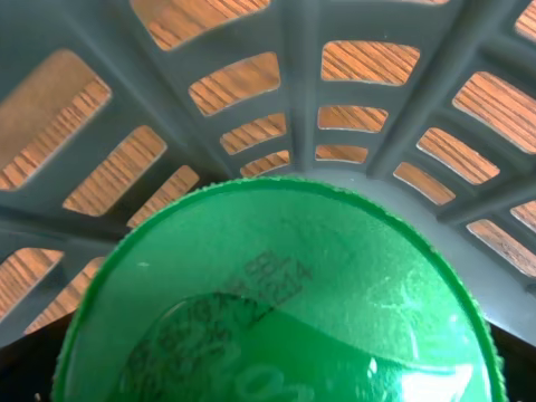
claw alignment to the grey plastic lattice basket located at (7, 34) (cm; count left and down as positive): (3.1, -7.1)
